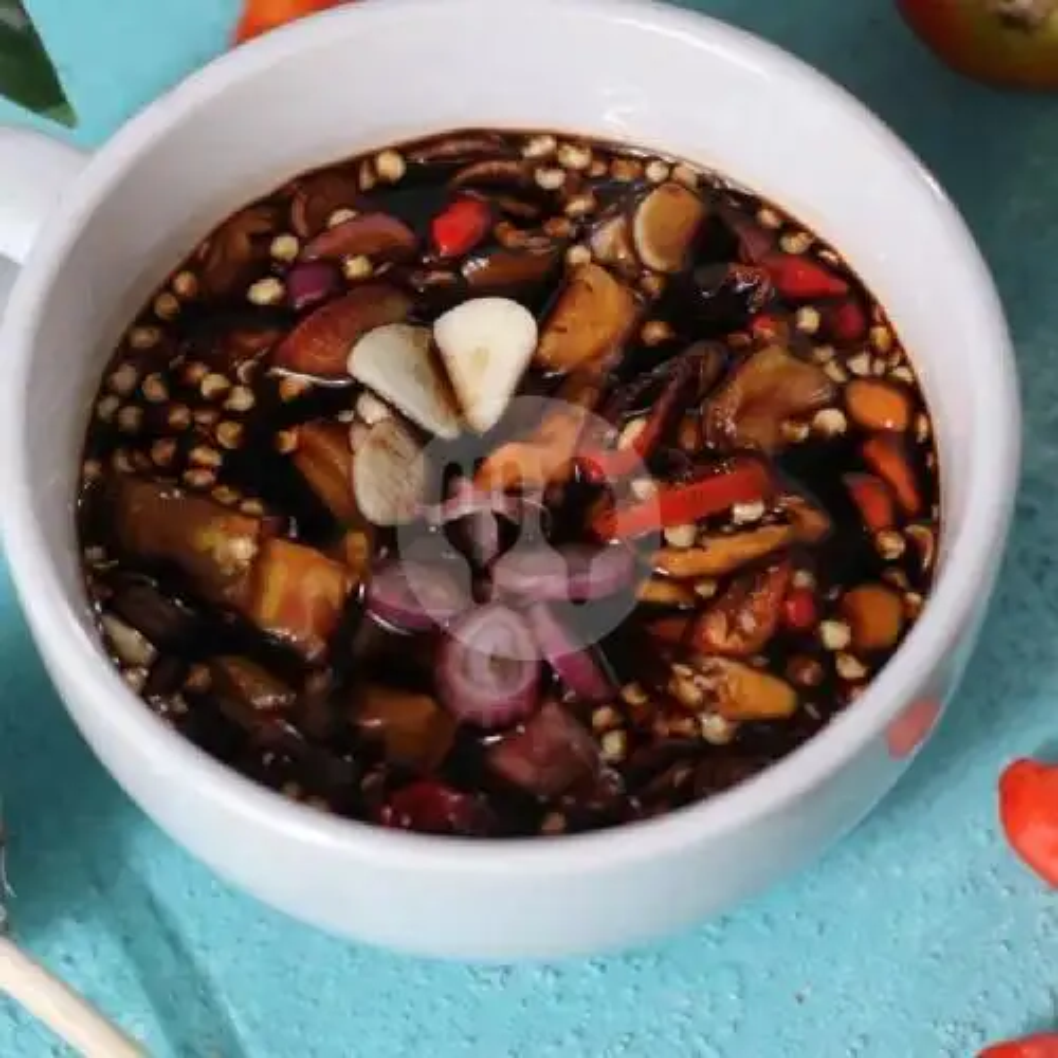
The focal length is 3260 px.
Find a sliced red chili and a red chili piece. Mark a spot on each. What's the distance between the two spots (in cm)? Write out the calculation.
Sliced red chili: pixel (688, 500), depth ≈ 37.9 cm
Red chili piece: pixel (803, 278), depth ≈ 39.5 cm
Offset in the image plane ≈ 3.1 cm
Depth offset = 39.5 - 37.9 = 1.6 cm
Total distance = sqrt(offset in the image plane^2 + depth offset^2) = sqrt(3.1^2 + 1.6^2) = 3.5 cm
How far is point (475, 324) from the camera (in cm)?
39.4
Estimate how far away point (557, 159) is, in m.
0.406
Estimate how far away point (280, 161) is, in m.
0.400
